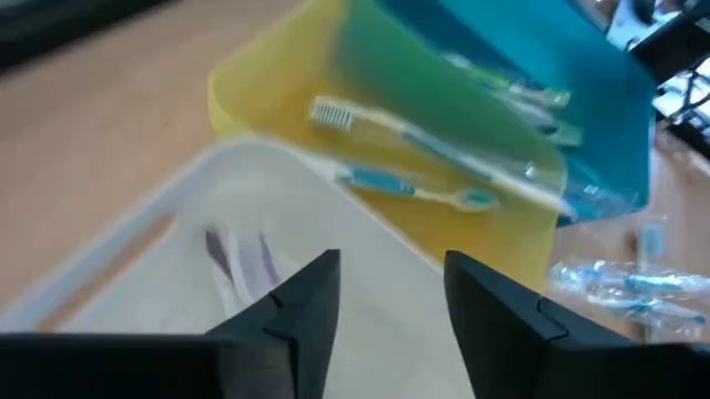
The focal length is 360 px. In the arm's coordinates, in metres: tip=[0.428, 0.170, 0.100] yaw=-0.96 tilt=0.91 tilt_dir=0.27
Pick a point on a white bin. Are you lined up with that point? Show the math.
White bin: at (247, 188)
Going straight down, the gripper lands at: (304, 320)
Offset right in the picture ≈ -0.042 m
Offset up in the picture ≈ 0.041 m
Picture right, in the arm's axes = (cos(yaw), sin(yaw)) = (cos(-0.96), sin(-0.96)) = (0.574, -0.819)
Picture up, in the arm's axes = (-sin(yaw), cos(yaw)) = (0.819, 0.574)
Move = offset right × picture right + offset up × picture up = -0.042 × (0.574, -0.819) + 0.041 × (0.819, 0.574) = (0.009, 0.058) m
New position = tip + move = (0.428, 0.170) + (0.009, 0.058) = (0.437, 0.228) m
Distance to move = √(0.009² + 0.058²) = 0.059 m
Lined up (within 0.02 m)? 0.059 ≥ 0.02, so no
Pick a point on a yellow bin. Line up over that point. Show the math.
Yellow bin: at (341, 51)
Going straight down, the gripper lands at: (304, 320)
Offset right in the picture ≈ 0.005 m
Offset up in the picture ≈ 0.174 m
Picture right, in the arm's axes = (cos(yaw), sin(yaw)) = (cos(-0.96), sin(-0.96)) = (0.574, -0.819)
Picture up, in the arm's axes = (-sin(yaw), cos(yaw)) = (0.819, 0.574)
Move = offset right × picture right + offset up × picture up = 0.005 × (0.574, -0.819) + 0.174 × (0.819, 0.574) = (0.145, 0.096) m
New position = tip + move = (0.428, 0.170) + (0.145, 0.096) = (0.573, 0.266) m
Distance to move = √(0.145² + 0.096²) = 0.174 m
Lined up before moving (within 0.02 m)? 0.174 ≥ 0.02, so no
